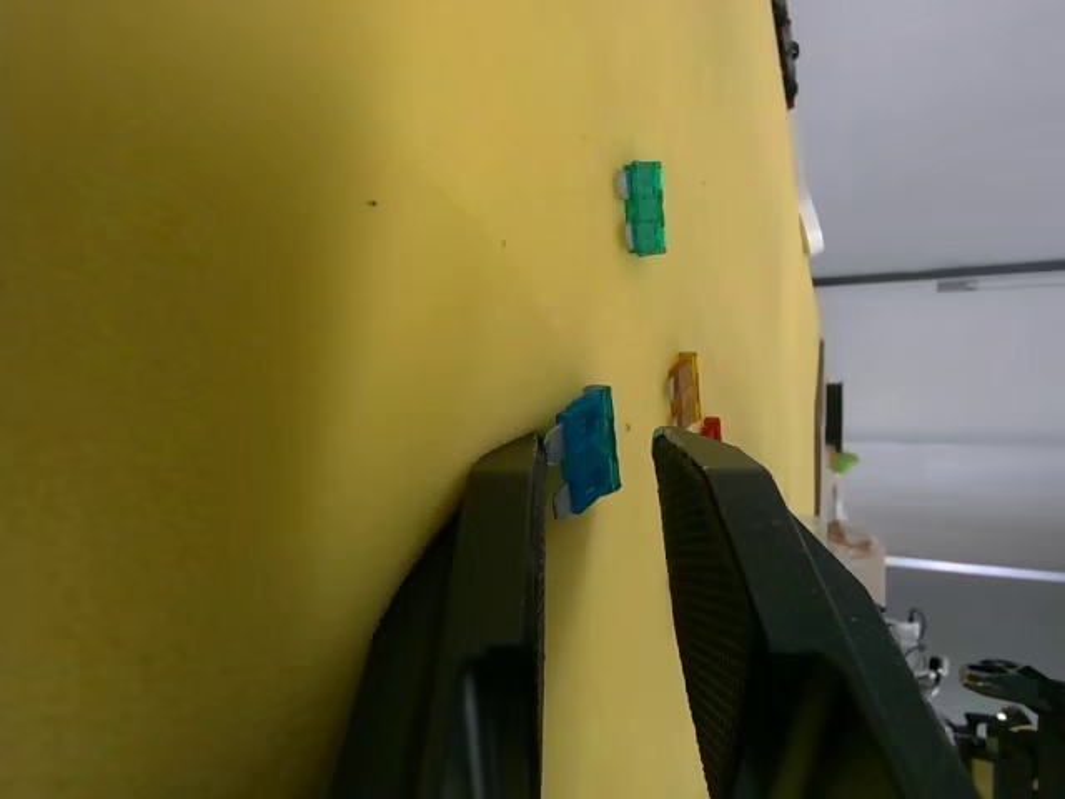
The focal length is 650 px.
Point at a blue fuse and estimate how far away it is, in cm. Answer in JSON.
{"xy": [583, 441], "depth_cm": 9.9}
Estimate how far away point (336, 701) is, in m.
0.06
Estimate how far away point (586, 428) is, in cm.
10.0
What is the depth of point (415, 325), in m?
0.07
